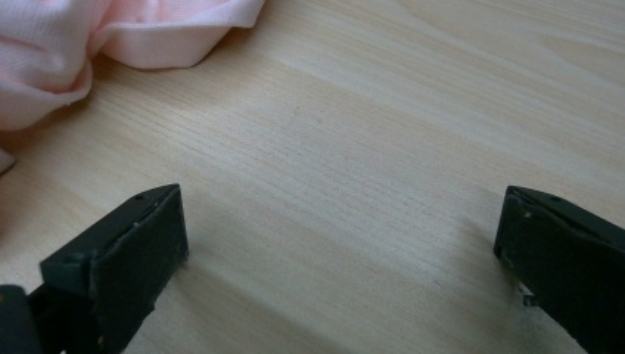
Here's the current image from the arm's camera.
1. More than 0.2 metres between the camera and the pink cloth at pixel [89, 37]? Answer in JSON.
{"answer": false}
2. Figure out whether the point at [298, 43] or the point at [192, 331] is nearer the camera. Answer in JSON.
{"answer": "point at [192, 331]"}
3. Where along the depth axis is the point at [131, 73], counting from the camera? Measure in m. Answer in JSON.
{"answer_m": 0.130}
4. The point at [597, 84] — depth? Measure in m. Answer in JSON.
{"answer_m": 0.126}
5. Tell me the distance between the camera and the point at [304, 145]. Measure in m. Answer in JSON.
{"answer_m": 0.114}
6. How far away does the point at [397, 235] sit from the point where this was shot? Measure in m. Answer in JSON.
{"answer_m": 0.103}
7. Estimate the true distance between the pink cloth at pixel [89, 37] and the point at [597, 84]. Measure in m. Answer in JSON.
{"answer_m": 0.199}
